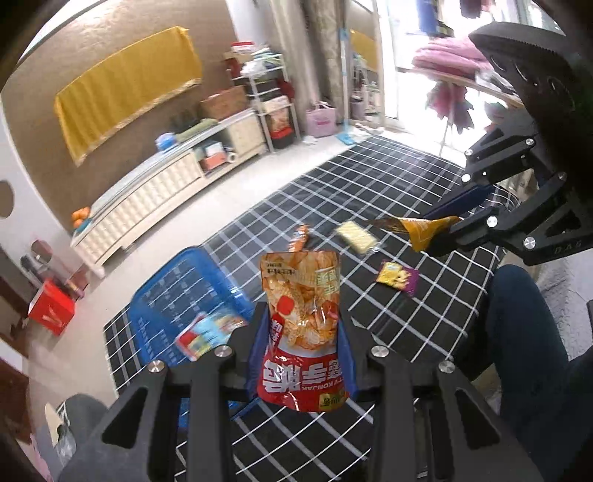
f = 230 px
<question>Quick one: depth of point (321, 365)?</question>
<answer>About 3.8 inches.</answer>
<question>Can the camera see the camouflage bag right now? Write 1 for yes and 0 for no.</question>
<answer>0</answer>
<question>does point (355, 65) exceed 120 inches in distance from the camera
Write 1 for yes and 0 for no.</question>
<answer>0</answer>
